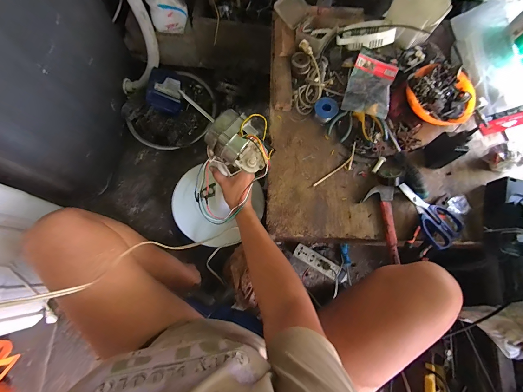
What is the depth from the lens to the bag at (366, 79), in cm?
62.4
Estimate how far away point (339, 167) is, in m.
0.602
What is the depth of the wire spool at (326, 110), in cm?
62.8
